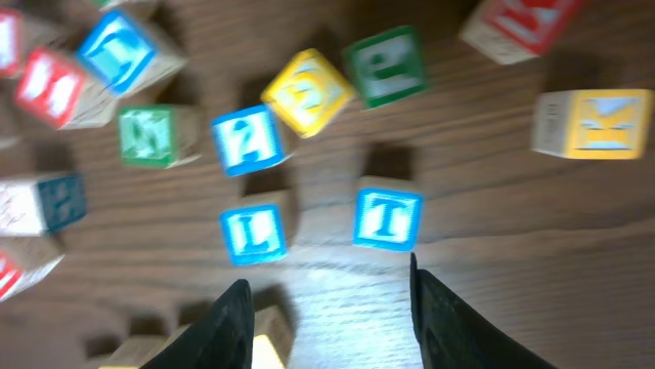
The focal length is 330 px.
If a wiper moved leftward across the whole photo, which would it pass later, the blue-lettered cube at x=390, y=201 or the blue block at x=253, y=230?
the blue block
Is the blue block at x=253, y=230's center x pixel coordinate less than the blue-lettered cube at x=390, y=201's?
yes
